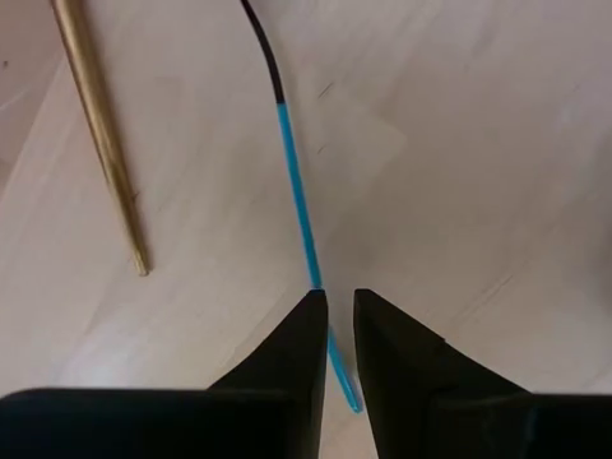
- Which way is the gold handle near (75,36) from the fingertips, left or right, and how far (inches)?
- 3 in to the left, more or less.
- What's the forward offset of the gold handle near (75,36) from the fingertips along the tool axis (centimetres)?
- Looks like 3 cm.
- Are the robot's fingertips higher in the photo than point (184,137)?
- No.
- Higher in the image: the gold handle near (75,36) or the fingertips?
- The gold handle near (75,36) is higher in the image.
